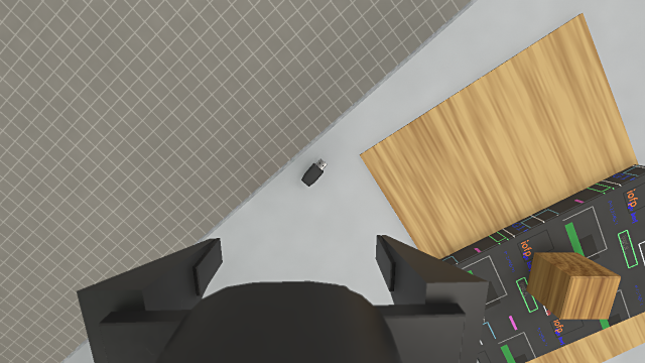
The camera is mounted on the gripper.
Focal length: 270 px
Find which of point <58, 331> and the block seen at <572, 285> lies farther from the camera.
point <58, 331>
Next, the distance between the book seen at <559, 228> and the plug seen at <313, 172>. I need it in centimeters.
22.4 centimeters
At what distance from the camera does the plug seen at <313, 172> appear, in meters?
0.238 meters
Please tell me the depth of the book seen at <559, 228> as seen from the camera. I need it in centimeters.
24.2 centimeters
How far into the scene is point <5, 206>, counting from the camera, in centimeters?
123.4 centimeters
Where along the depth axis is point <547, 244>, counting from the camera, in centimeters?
24.5 centimeters
